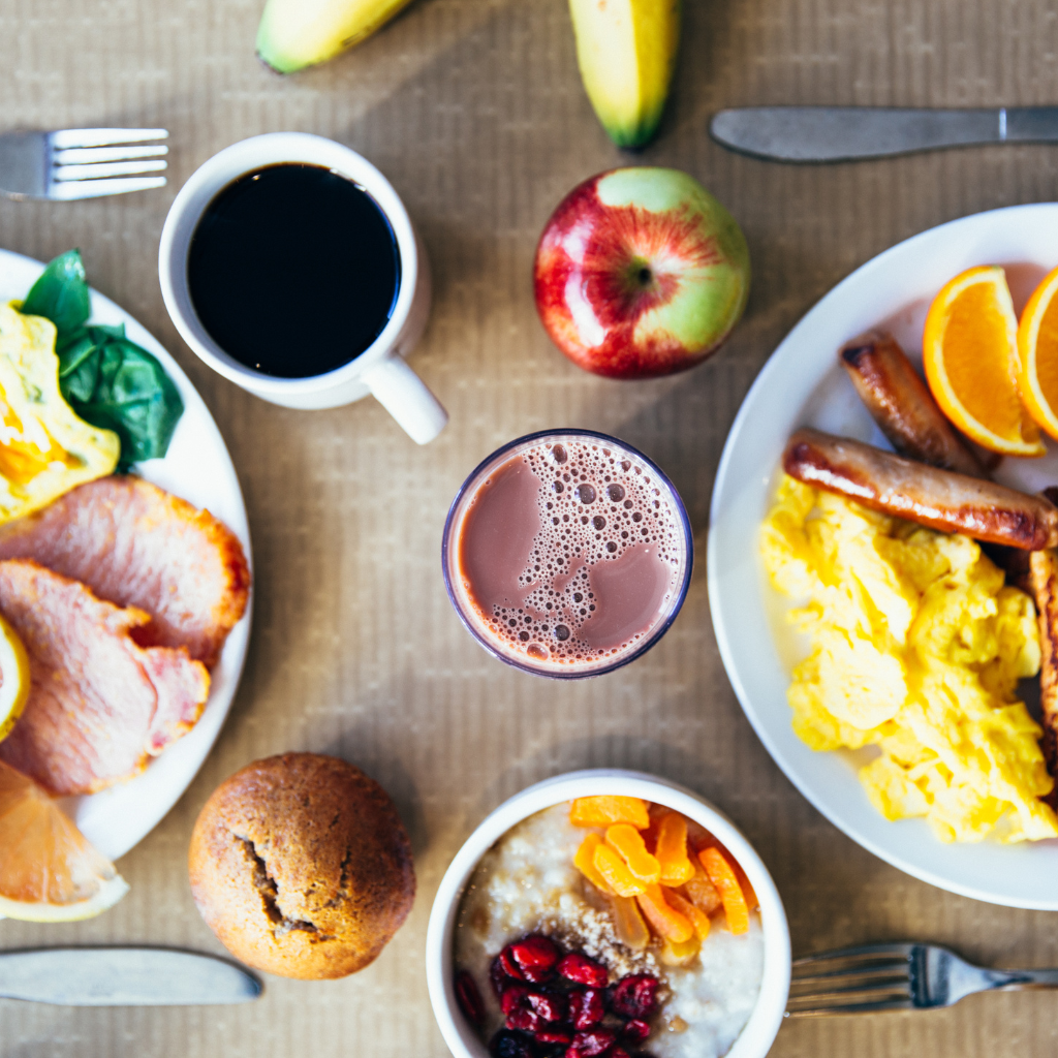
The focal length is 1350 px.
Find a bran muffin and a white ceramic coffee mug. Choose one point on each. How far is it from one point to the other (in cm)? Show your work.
Bran muffin: at (303, 866), depth: about 46.4 cm
White ceramic coffee mug: at (378, 354), depth: about 45.5 cm
Offset in the image plane: about 17.6 cm
Depth offset = 46.4 - 45.5 = 0.9 cm
Total distance = sqrt(offset in the image plane^2 + depth offset^2) = sqrt(17.6^2 + 0.9^2) = 17.6 cm
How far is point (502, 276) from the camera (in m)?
0.520
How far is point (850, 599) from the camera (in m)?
0.481
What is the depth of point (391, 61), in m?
0.520
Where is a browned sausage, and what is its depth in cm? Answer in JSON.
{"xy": [904, 404], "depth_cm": 48.0}
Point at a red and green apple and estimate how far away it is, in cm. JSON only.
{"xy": [642, 274], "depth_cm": 46.1}
